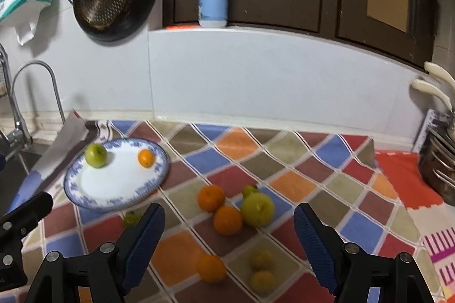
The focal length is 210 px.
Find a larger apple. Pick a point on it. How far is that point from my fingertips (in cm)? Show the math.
Where the fingertips would meet: at (230, 205), depth ≈ 12.9 cm
Larger apple: at (257, 208), depth ≈ 25.8 cm
Forward = object depth - fingertip depth = 25.8 - 12.9 = 12.9 cm
Right of the fingertips ≈ 3.6 cm
Down from the fingertips ≈ 4.1 cm
Straight-line distance = √(forward² + right² + down²) = √(12.9² + 3.6² + 4.1²) = 14.0 cm
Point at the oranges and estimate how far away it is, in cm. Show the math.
Location: (226, 220)
Opposite edges: (212, 220), (243, 220)
Apparent span = 243 - 212 = 31 px
Real span ≈ 4.0 cm
Depth = focal length · real span / apparent span = 210 · 4.0 / 31 = 27.1 cm
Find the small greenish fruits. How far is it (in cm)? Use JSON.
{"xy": [262, 281], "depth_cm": 19.2}
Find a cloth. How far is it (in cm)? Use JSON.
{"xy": [338, 183], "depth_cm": 36.1}
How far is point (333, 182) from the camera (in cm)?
36.3
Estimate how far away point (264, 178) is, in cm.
37.2
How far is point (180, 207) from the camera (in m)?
0.30
